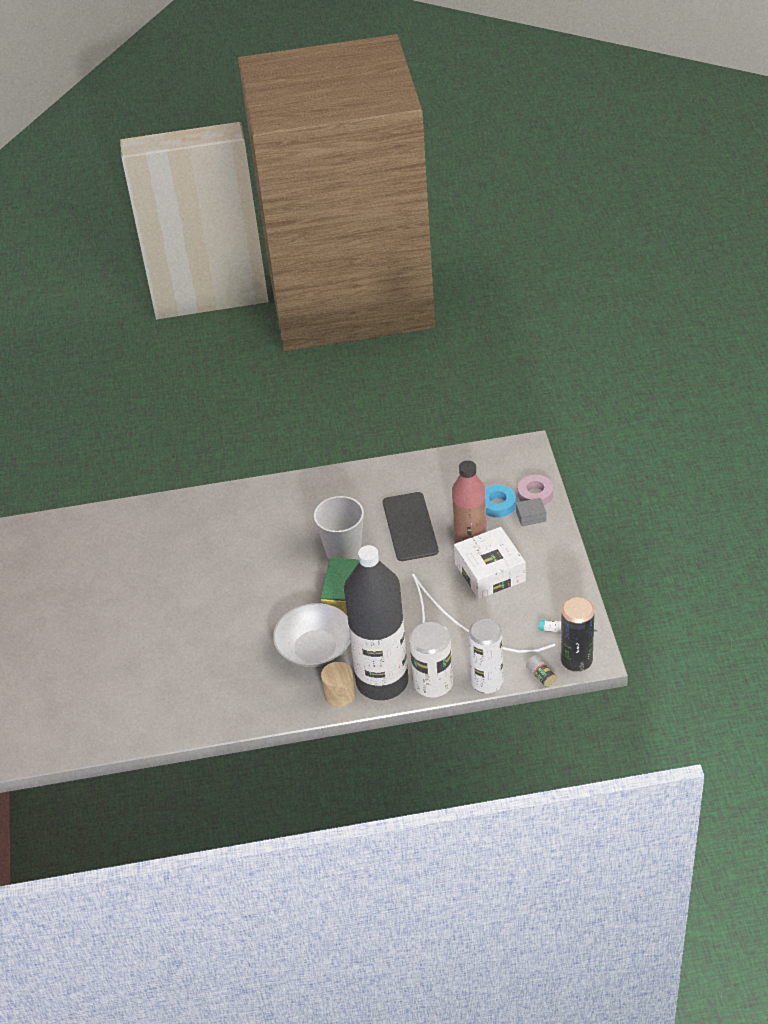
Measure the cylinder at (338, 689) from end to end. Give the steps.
Actual size ~ 7.2 cm
Edge pixels: (334, 662), (341, 705)
Size in pixels = sqrt((341 - 334)**2 + (705 - 662)**2) = 44 px
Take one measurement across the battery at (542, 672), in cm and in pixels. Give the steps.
Actual size ~ 5.5 cm
Edge pixels: (529, 659), (552, 682)
Size in pixels = sqrt((552 - 529)**2 + (682 - 659)**2) = 33 px
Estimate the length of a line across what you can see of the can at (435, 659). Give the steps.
Actual size ~ 6.4 cm
Edge pixels: (411, 661), (451, 658)
Size in pixels = sqrt((451 - 411)**2 + (661 - 658)**2) = 40 px
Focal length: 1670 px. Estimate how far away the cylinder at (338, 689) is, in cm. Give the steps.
Distance = focal length * actual size / size in pixels = 1670 * 7.2 / 44 = 273.3 cm
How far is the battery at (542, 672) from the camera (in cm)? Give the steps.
Distance = focal length * actual size / size in pixels = 1670 * 5.5 / 33 = 278.3 cm
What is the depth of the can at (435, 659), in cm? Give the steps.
Distance = focal length * actual size / size in pixels = 1670 * 6.4 / 40 = 267.2 cm
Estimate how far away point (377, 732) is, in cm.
360.6
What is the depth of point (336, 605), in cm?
286.4
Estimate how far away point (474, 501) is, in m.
2.873
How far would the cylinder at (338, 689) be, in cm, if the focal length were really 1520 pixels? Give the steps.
Distance = focal length * actual size / size in pixels = 1520 * 7.2 / 44 = 248.7 cm
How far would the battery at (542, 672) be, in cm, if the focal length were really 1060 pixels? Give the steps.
Distance = focal length * actual size / size in pixels = 1060 * 5.5 / 33 = 176.7 cm
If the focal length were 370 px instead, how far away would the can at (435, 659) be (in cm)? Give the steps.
Distance = focal length * actual size / size in pixels = 370 * 6.4 / 40 = 59.2 cm
